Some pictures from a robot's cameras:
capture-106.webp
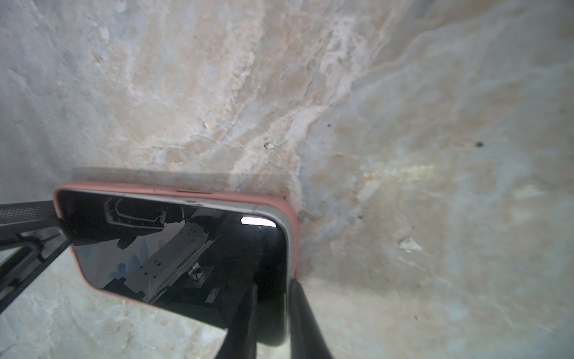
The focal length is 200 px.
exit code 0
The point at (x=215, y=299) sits 0.111 meters from the camera.
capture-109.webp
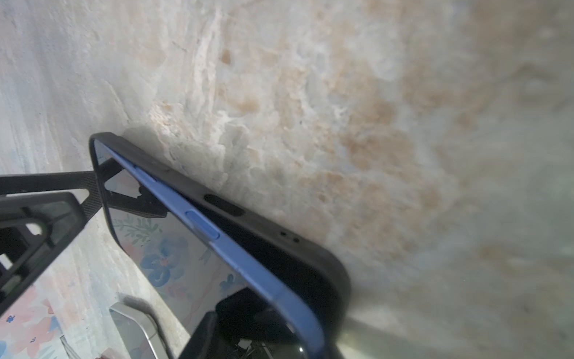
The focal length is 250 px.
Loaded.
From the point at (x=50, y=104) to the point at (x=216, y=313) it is 0.199 meters.
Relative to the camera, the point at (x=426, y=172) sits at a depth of 0.065 meters.
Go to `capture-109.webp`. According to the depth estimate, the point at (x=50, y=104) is 0.169 meters from the camera.
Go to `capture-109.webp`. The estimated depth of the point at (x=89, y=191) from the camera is 0.141 meters.
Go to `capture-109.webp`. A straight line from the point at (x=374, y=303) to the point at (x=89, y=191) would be 0.167 meters long.
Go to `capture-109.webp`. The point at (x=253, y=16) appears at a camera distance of 0.075 meters.
